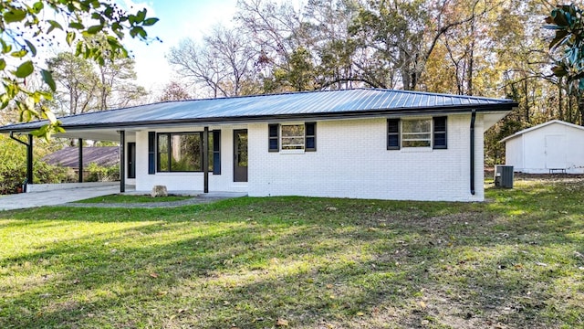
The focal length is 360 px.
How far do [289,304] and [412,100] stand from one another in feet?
29.2

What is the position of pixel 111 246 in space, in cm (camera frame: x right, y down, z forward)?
(-257, 116, 515)

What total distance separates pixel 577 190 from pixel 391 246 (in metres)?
10.7

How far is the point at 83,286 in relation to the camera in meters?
3.54

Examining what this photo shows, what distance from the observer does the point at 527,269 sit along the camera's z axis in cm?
395

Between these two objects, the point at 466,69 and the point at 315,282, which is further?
the point at 466,69

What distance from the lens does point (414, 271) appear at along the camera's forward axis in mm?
3926

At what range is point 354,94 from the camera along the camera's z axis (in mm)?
13180

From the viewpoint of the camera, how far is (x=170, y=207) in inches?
357

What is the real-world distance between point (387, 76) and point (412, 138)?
14557 millimetres

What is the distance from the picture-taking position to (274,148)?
460 inches

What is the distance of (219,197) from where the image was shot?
1095 centimetres

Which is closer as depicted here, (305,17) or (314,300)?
(314,300)

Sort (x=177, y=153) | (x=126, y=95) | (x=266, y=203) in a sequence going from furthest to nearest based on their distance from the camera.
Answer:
(x=126, y=95) → (x=177, y=153) → (x=266, y=203)

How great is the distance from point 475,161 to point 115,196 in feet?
36.6

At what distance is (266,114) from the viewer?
1105 cm

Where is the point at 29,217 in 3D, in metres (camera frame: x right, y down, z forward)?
(-5.76, 1.17, 7.95)

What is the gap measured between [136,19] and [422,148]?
9789mm

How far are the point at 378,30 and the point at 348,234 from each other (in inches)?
750

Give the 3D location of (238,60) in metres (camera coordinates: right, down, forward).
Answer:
(-4.19, -8.14, 28.42)

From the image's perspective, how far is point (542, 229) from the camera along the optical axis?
19.9 feet

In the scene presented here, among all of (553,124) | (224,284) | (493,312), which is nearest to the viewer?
(493,312)

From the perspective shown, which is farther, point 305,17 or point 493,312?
point 305,17
